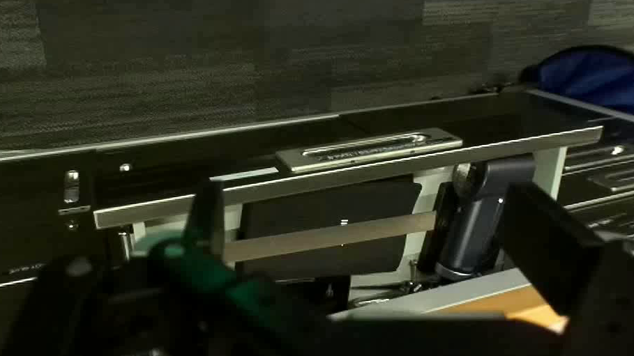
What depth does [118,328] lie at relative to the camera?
107 millimetres

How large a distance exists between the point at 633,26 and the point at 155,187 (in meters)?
1.83

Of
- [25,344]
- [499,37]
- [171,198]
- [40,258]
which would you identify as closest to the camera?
[25,344]

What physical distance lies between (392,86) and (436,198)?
89.7cm

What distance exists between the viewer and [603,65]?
1335 millimetres

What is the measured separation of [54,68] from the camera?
3.798 feet

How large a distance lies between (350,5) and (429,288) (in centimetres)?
92.5

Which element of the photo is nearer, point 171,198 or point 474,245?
point 171,198

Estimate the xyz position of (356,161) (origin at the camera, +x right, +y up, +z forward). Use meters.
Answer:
(0.042, 0.018, 0.564)

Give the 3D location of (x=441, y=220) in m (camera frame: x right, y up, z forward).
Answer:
(0.162, -0.056, 0.692)

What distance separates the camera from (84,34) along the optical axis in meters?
1.16

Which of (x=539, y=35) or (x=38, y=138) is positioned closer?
(x=38, y=138)

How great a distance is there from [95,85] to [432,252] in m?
0.91

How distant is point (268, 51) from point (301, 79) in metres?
0.12

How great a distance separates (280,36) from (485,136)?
828 millimetres

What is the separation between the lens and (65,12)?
3.707 ft

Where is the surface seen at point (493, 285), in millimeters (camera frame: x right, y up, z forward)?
(221, -137, 669)

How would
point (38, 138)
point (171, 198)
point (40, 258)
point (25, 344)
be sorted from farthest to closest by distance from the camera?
point (38, 138), point (40, 258), point (171, 198), point (25, 344)

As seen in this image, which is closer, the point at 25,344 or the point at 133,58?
the point at 25,344

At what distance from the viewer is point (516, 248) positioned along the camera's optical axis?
15.7 centimetres

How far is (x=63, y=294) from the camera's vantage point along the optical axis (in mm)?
93

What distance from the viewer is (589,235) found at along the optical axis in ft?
0.44

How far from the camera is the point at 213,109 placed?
52.80 inches
